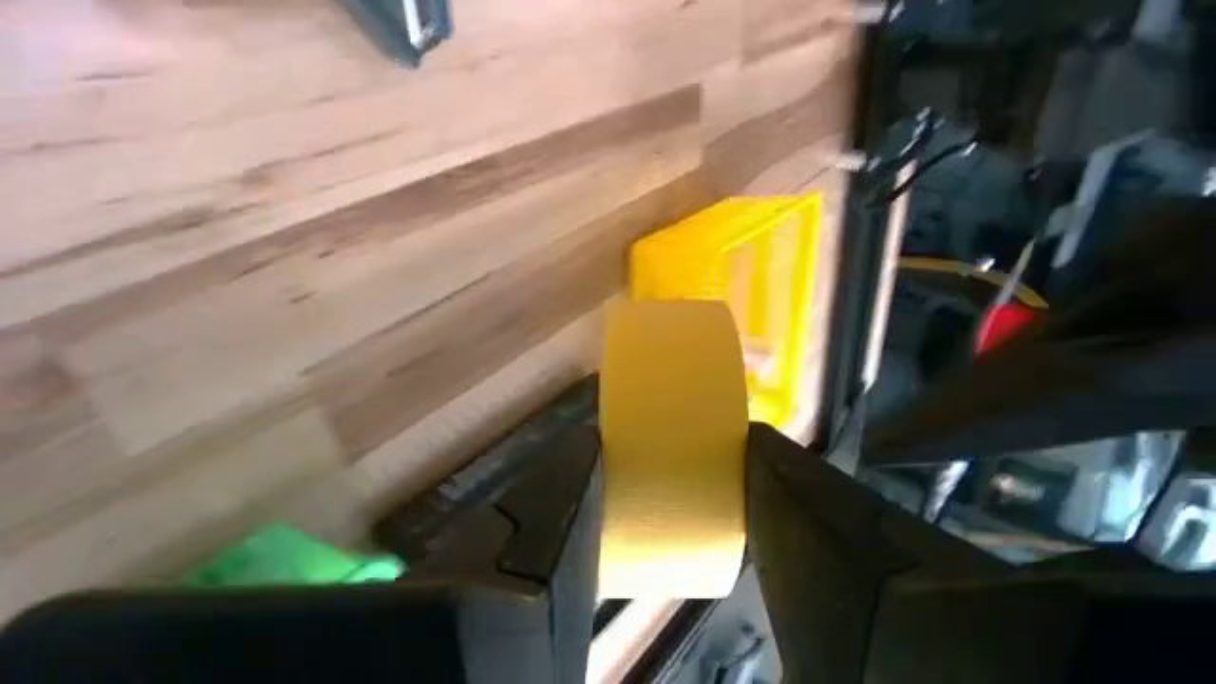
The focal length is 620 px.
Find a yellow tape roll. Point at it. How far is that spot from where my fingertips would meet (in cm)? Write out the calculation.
Where the fingertips would meet: pixel (677, 449), depth ≈ 10.9 cm
Yellow tape roll: pixel (673, 390), depth ≈ 10.3 cm
Forward = object depth − fingertip depth = 10.3 − 10.9 = -0.6 cm
Right of the fingertips ≈ -0.1 cm
Down from the fingertips ≈ -1.1 cm
Straight-line distance = √(forward² + right² + down²) = √((-0.6)² + (-0.1)² + (-1.1)²) = 1.3 cm
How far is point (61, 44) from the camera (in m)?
0.129
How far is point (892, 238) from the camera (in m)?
0.597
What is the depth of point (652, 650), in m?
0.483
